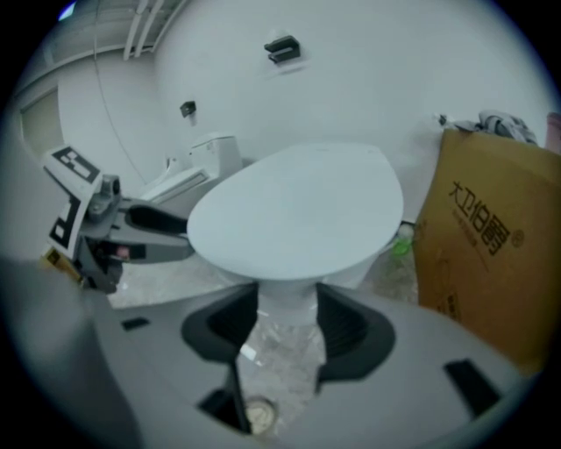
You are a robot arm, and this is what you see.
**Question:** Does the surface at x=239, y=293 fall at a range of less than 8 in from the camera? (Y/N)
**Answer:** Y

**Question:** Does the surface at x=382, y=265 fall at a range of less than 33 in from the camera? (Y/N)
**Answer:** Y

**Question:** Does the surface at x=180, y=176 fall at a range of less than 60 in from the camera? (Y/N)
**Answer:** Y

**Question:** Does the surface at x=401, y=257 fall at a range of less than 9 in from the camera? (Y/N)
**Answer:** N

